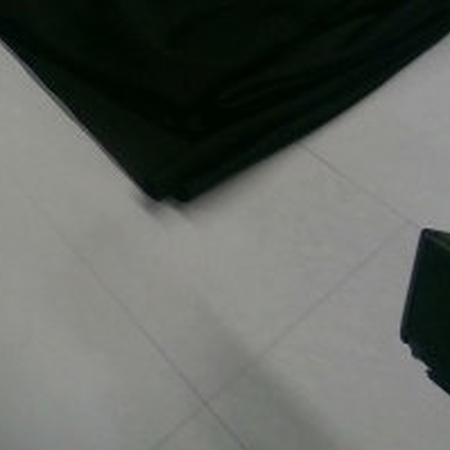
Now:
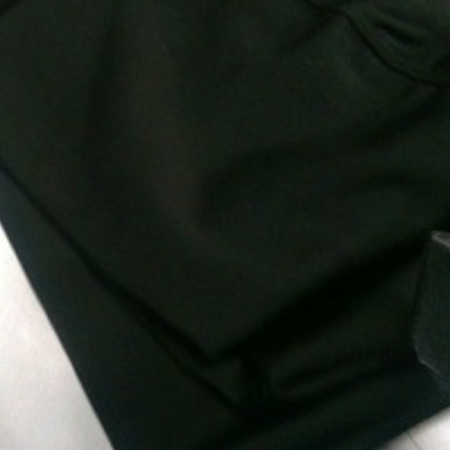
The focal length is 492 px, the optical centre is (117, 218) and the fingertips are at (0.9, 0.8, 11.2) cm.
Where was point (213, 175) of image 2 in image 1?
[175, 26]
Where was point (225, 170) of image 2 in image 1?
[181, 23]
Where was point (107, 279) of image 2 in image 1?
[115, 93]
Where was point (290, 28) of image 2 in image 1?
out of view
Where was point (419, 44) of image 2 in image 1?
out of view
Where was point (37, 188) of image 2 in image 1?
[66, 53]
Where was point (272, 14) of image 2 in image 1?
out of view
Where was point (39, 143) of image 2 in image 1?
[64, 29]
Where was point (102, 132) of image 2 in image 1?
[103, 16]
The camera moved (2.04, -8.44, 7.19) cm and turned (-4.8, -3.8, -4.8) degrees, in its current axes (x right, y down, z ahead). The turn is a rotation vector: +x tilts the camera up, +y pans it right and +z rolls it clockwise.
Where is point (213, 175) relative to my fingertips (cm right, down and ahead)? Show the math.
In image 1: (175, 26)
Lens distortion: small
Corrected for the turn = (175, 26) rotated by (4.8, 3.8, 4.8) degrees = (230, -18)
Parallax in y = -18 - 175 = -193 px
Pixels from centre = -18 - 218 = -236 px
Depth = (focal length * move down - pixels from centre * move ahead) / parallax = (492 * (-8.44) - (-236) * 7.19) / (-193) = (-4152.48 - (-1696.84)) / (-193) = -2455.64 / (-193) = 12.7 cm
Right of the camera = (x - centre x) * depth / focal length = (213 - 117) * 12.7 / 492 = 2.5 cm
Down from the camera = (y - centre y) * depth / focal length = (175 - 218) * 12.7 / 492 = -1.1 cm
From the fingertips = (right, down, depth) - fingertips = (2.5, -1.1, 12.7) - (0.9, 0.8, 11.2) = (1.6, -1.9, 1.5) cm
Between the fingers? no
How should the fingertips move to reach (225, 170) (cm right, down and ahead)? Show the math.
In image 1: (181, 23)
Lens distortion: small
Corrected for the turn = (181, 23) rotated by (4.8, 3.8, 4.8) degrees = (236, -21)
Parallax in y = -21 - 170 = -191 px
Pixels from centre = -21 - 218 = -239 px
Depth = (focal length * move down - pixels from centre * move ahead) / parallax = (492 * (-8.44) - (-239) * 7.19) / (-191) = (-4152.48 - (-1718.41)) / (-191) = -2434.07 / (-191) = 12.7 cm
Right of the camera = (x - centre x) * depth / focal length = (225 - 117) * 12.7 / 492 = 2.8 cm
Down from the camera = (y - centre y) * depth / focal length = (170 - 218) * 12.7 / 492 = -1.2 cm
From the fingertips = (right, down, depth) - fingertips = (2.8, -1.2, 12.7) - (0.9, 0.8, 11.2) = (1.9, -2.0, 1.5) cm
Between the fingers? no
